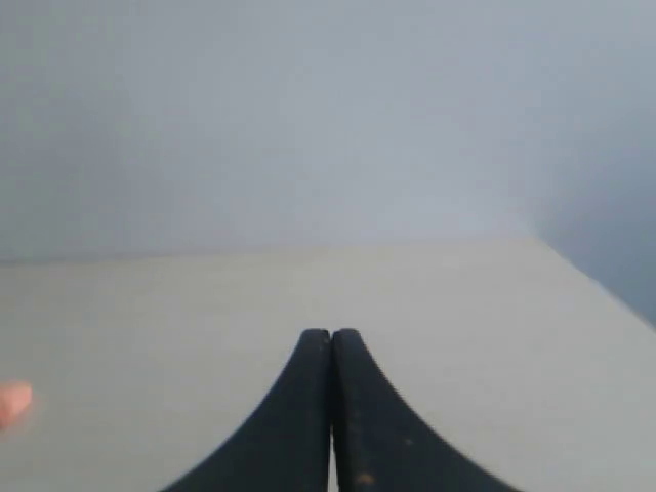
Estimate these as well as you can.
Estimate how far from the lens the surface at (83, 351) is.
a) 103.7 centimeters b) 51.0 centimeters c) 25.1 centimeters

b) 51.0 centimeters

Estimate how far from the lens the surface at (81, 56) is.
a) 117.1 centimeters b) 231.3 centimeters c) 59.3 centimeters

c) 59.3 centimeters

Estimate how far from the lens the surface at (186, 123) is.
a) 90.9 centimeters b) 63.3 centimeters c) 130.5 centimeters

b) 63.3 centimeters

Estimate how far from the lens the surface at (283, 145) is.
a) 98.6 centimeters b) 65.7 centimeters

b) 65.7 centimeters

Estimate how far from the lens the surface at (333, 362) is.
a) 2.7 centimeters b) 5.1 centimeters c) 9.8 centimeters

c) 9.8 centimeters

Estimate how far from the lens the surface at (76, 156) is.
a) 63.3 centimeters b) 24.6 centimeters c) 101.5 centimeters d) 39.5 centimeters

a) 63.3 centimeters

